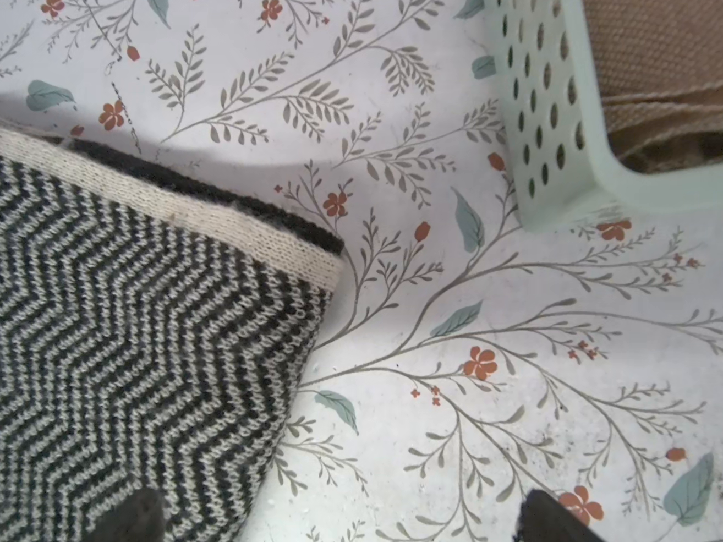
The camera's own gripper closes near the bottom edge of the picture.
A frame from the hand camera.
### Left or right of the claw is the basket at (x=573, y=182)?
right

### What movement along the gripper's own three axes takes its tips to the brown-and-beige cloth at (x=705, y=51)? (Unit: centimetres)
right by 11.0, up by 10.2, forward by 7.1

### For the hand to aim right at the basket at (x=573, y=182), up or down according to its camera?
up

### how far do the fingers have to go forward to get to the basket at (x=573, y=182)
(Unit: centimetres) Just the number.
6.9

